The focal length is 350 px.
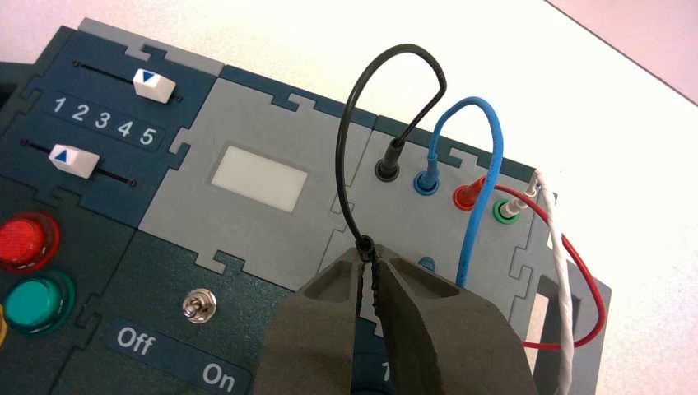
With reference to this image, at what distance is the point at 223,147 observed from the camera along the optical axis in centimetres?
19.9

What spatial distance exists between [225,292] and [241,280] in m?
0.010

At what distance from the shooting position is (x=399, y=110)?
287mm

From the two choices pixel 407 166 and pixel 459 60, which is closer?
pixel 407 166

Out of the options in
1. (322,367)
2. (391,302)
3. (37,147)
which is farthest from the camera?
(37,147)

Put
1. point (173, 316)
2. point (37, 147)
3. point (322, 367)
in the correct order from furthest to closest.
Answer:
1. point (37, 147)
2. point (173, 316)
3. point (322, 367)

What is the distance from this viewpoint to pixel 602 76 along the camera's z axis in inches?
11.64

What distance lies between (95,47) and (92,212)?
0.351 ft

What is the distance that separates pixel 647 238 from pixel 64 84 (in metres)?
0.410

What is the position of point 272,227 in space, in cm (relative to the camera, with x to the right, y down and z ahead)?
(-3.8, 1.5, 18.7)

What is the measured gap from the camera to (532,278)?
18.0 cm

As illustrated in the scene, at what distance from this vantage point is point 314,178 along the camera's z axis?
0.637ft

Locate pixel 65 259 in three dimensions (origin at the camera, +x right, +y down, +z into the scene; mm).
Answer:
(-146, 32, 182)

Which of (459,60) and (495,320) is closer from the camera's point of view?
(495,320)

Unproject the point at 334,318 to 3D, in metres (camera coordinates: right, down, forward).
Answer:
(-0.002, 0.027, 0.078)

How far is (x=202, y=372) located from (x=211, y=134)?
0.412ft

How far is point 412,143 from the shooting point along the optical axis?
199 millimetres

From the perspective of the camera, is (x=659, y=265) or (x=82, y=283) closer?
(x=82, y=283)

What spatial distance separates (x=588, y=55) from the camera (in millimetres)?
301

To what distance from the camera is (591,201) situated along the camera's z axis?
0.267 metres

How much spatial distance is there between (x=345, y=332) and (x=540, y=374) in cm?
14.8

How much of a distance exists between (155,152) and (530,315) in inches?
8.62

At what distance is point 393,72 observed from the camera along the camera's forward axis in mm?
296
